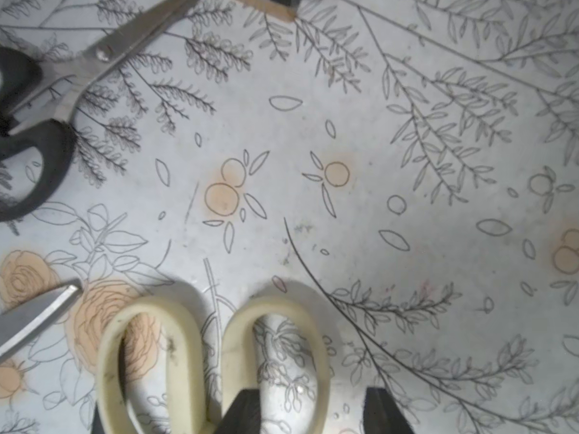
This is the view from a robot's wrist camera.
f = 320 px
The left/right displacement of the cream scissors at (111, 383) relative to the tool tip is 3.1 in to the left.
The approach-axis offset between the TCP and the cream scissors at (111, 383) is 0.9 in.
